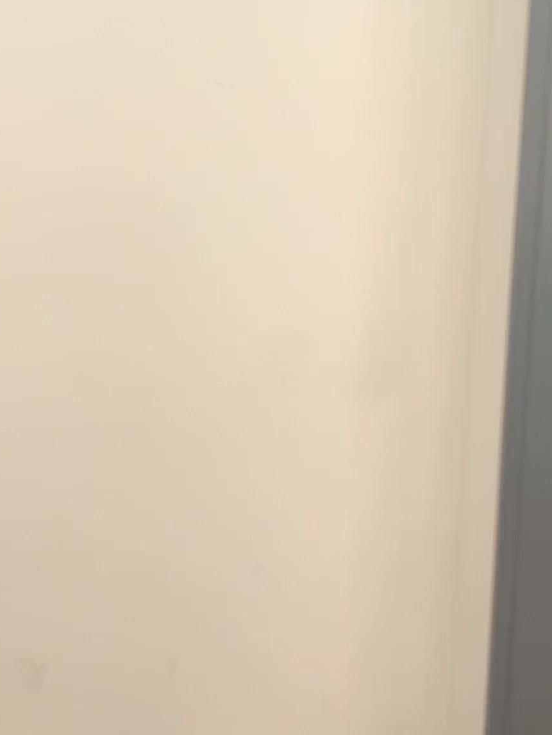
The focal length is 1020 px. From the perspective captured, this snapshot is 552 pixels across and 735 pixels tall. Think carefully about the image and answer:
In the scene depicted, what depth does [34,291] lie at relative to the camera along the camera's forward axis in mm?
2108

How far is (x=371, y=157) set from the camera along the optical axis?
2.04m

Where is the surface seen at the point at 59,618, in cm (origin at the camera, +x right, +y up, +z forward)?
(-49, -57, 231)

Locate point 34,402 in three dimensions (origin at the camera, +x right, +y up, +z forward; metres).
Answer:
(-0.52, -0.08, 2.17)

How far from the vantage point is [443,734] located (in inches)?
91.7

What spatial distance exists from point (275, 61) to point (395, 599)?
1.18 m

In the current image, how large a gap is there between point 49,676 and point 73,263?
962 mm

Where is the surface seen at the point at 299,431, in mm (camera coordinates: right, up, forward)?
(49, -136, 2181)

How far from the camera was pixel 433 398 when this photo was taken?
215 cm

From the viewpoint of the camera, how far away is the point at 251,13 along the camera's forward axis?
196 centimetres

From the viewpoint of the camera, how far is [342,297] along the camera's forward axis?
2109 millimetres

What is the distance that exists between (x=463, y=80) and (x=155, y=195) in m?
0.65

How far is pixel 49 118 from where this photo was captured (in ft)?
6.60

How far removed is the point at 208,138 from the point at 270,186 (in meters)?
0.16

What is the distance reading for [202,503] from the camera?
87.7 inches

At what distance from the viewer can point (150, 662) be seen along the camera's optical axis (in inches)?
91.7

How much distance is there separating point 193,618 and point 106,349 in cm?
64
